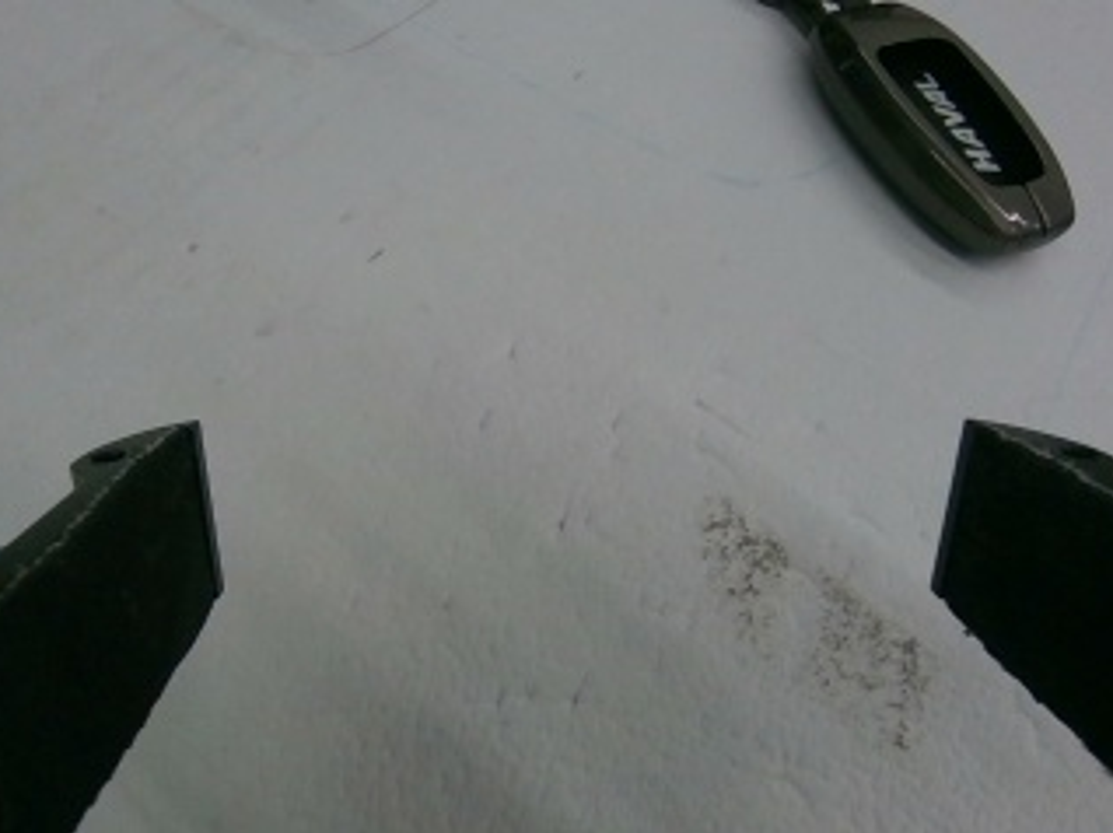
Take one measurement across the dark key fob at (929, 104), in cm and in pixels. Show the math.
Actual size ≈ 4.1 cm
Opposite edges: (865, 155), (983, 61)
Size in the image = sqrt((983 - 865)^2 + (155 - 61)^2) = 151 px
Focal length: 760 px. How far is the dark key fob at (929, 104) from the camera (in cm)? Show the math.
Distance from the camera = focal length * actual size / size in the image = 760 * 4.1 / 151 = 20.6 cm
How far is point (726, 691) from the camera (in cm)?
13.8
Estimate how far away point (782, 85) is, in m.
0.221
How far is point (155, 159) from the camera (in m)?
0.196
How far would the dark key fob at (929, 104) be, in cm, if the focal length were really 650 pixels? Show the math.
Distance from the camera = focal length * actual size / size in the image = 650 * 4.1 / 151 = 17.6 cm
